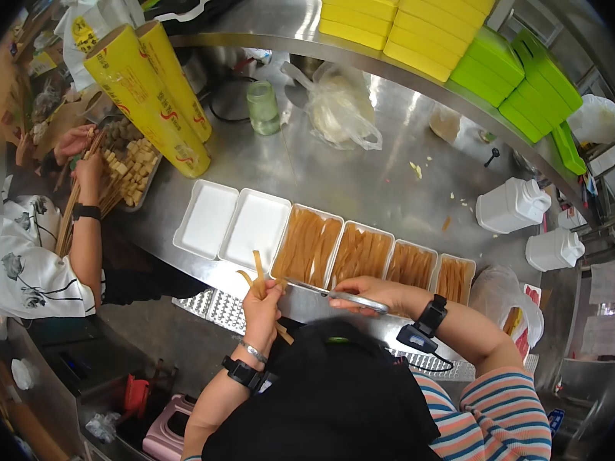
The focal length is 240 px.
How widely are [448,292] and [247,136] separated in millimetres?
642

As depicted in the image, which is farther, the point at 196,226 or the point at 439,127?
the point at 439,127

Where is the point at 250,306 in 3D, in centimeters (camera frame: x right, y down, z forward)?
(-10.5, 13.8, 40.7)

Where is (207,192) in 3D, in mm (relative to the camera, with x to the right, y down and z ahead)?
(-238, -89, 522)

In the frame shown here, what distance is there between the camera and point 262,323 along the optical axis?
1.255ft

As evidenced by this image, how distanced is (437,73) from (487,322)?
0.405 meters

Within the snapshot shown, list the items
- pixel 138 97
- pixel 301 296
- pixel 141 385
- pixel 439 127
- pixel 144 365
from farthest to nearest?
pixel 144 365
pixel 141 385
pixel 439 127
pixel 301 296
pixel 138 97

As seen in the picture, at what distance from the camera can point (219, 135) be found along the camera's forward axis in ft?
1.894

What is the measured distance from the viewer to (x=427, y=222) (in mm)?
540

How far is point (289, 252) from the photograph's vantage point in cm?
49.0

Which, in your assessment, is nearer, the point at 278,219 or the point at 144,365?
the point at 278,219

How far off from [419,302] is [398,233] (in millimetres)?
233

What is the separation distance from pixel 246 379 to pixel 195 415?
114mm

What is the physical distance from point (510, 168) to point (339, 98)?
66.6 centimetres

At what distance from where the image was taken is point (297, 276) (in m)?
0.483

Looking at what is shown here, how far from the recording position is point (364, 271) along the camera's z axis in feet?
1.604

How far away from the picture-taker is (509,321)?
1.466 ft

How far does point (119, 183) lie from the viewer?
0.463 metres

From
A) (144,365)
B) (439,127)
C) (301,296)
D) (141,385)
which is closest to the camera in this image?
(301,296)

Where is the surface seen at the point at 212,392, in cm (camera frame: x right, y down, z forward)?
(-15.2, 25.9, 28.9)

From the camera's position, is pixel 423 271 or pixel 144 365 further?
pixel 144 365

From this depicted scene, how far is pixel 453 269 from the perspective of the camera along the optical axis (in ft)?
1.634

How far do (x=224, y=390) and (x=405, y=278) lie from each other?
427mm
